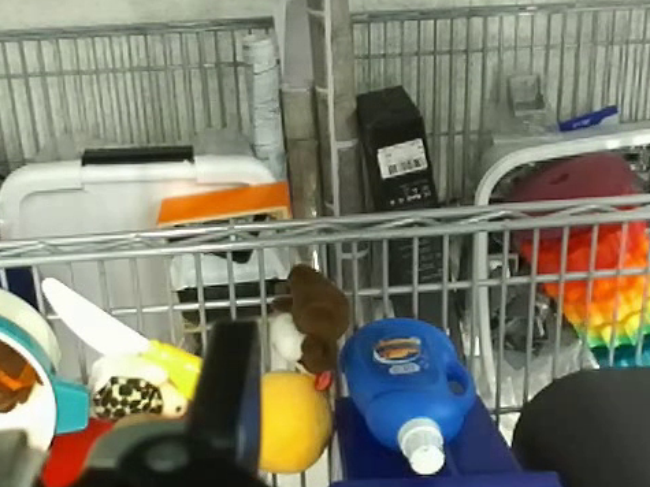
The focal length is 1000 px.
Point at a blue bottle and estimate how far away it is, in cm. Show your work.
Location: (409, 385)
Edges: (364, 419), (462, 364)
Size in pixels = √((462 - 364)² + (419 - 364)²) = 112 px
Physical size ≈ 6.9 cm
Depth = focal length × physical size / size in pixels = 1000 × 6.9 / 112 = 61.6 cm
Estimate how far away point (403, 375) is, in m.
0.604
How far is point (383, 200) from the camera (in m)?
1.126
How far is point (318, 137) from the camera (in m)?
1.167
